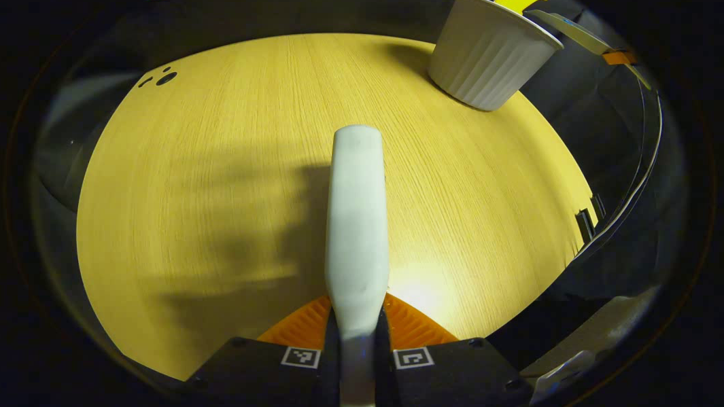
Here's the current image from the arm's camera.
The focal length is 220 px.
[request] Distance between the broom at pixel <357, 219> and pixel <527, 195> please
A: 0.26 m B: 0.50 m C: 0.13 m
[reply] A
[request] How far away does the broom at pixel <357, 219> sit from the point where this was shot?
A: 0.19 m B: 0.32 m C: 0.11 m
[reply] C
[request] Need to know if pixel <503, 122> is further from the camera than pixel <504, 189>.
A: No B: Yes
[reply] B
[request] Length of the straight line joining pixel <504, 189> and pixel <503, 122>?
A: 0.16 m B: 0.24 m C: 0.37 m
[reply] A
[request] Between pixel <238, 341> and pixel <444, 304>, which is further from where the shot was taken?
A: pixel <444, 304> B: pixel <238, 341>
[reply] A
